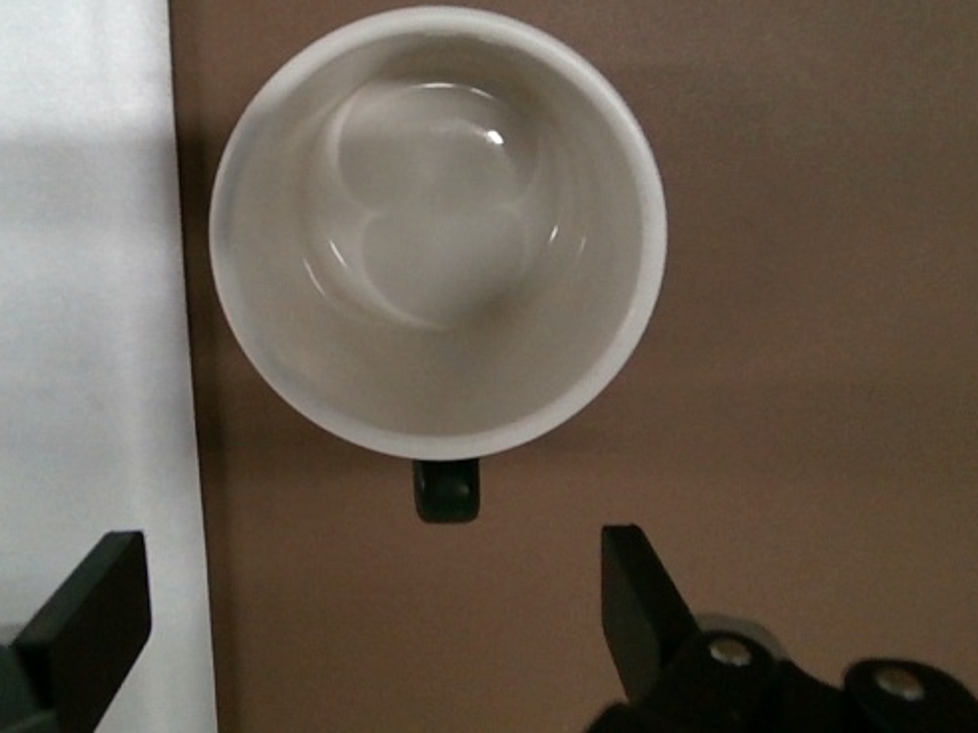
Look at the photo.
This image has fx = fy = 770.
Please estimate the fingertips' distance from the cup.
(a) 3.5 centimetres
(b) 11.1 centimetres
(c) 6.2 centimetres

(b)

